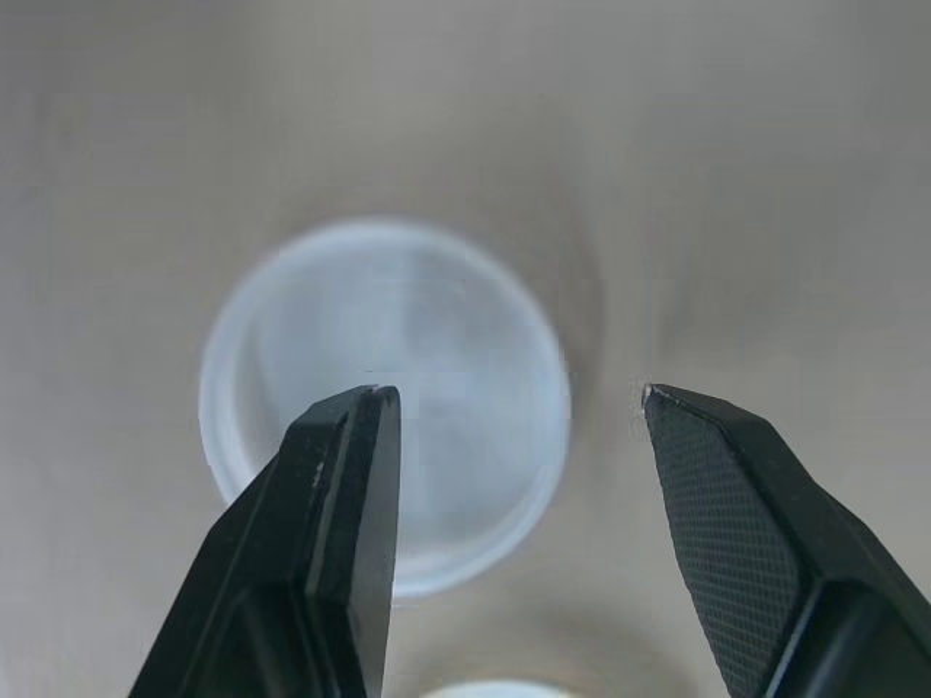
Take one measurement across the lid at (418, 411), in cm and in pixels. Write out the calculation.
Actual size ≈ 7.4 cm
Opposite edges: (226, 305), (555, 488)
Size in pixels = √((555 − 226)² + (488 − 305)²) = 376 px
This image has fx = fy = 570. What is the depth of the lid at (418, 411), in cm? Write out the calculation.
Depth = focal length × actual size ÷ size in pixels = 570 × 7.4 ÷ 376 = 11.2 cm
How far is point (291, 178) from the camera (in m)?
0.111
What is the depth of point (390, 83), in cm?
11.1
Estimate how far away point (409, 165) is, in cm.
11.1
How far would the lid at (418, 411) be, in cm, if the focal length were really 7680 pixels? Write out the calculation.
Depth = focal length × actual size ÷ size in pixels = 7680 × 7.4 ÷ 376 = 151.1 cm
